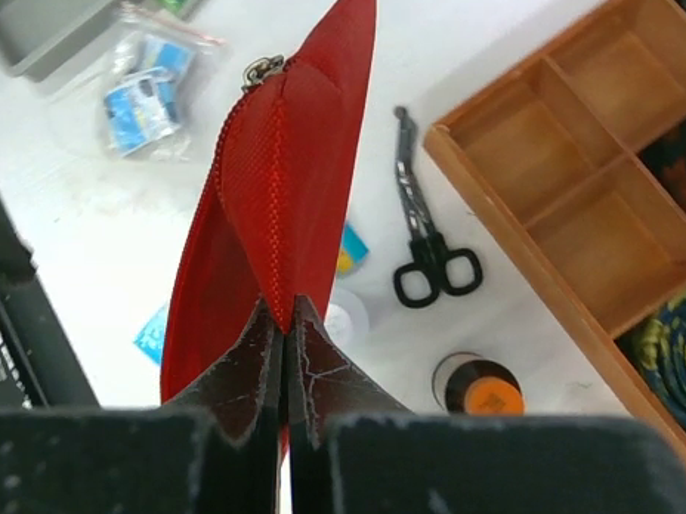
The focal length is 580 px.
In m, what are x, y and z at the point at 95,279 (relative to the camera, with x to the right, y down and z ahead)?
(-0.188, 0.017, 0.424)

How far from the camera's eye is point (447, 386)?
1.154 ft

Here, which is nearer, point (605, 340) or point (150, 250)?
point (605, 340)

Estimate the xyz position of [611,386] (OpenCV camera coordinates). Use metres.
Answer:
(0.177, 0.086, 0.399)

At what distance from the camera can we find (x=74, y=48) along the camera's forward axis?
1.424 feet

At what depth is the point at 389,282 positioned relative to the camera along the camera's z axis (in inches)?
16.41

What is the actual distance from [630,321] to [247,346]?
320mm

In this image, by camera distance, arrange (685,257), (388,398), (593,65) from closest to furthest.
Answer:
1. (388,398)
2. (685,257)
3. (593,65)

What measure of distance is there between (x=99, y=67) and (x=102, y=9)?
1.71 inches

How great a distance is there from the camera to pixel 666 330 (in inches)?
14.15

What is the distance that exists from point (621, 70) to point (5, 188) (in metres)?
0.47

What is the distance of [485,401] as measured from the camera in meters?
0.31

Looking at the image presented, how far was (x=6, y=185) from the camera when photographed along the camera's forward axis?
1.419 feet

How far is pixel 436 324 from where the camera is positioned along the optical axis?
413 millimetres

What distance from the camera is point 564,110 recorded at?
40.3 centimetres

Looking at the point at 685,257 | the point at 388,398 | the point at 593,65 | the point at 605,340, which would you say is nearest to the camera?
the point at 388,398

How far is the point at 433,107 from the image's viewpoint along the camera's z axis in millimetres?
427

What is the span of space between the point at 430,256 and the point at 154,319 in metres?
0.21

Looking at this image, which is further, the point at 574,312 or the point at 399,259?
the point at 399,259

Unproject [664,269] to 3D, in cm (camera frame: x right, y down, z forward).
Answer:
(21.6, 0.8, 40.8)

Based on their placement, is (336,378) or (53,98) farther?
(53,98)

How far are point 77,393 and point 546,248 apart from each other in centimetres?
35.6

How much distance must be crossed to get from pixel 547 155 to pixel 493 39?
96 mm
